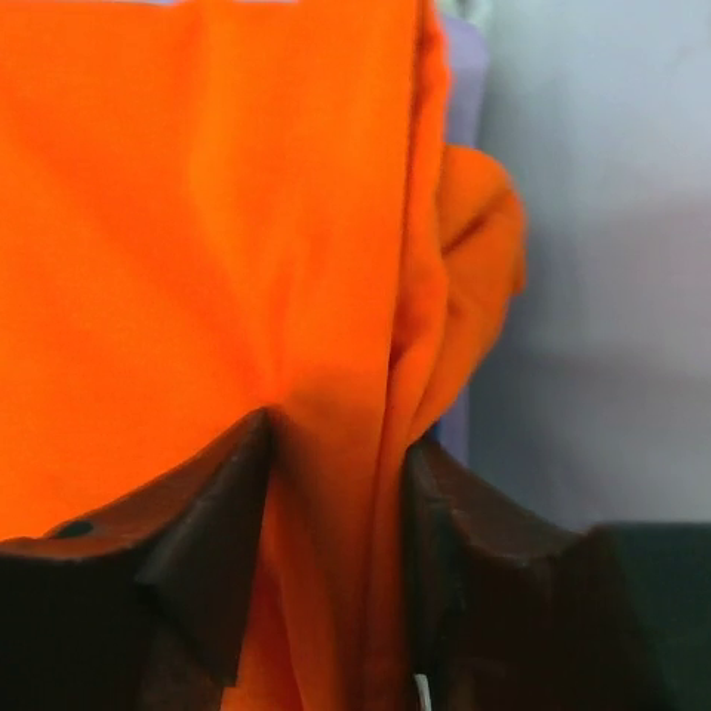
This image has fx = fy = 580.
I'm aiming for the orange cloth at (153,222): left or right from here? left
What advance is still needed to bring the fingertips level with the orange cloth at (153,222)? 5.1 cm
